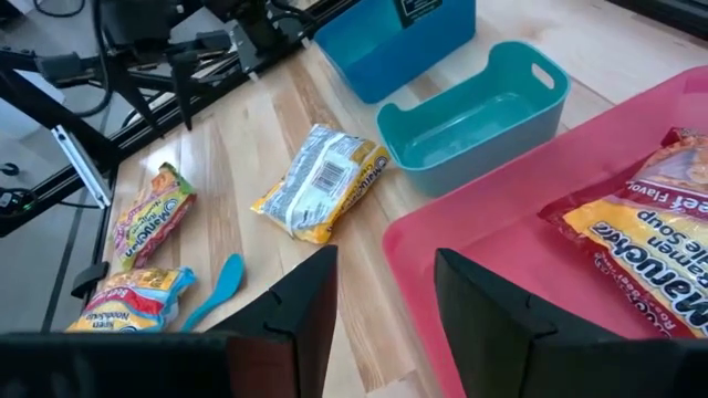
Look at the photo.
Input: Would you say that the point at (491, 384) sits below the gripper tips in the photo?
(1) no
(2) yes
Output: 2
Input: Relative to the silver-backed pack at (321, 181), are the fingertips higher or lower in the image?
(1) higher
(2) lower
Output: 2
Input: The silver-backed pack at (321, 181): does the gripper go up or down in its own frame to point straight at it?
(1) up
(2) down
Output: 2
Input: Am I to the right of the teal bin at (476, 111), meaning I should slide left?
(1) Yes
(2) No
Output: 2
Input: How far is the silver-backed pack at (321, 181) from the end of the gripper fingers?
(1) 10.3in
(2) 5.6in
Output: 1
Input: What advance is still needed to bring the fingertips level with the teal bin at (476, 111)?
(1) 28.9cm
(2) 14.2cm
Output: 1
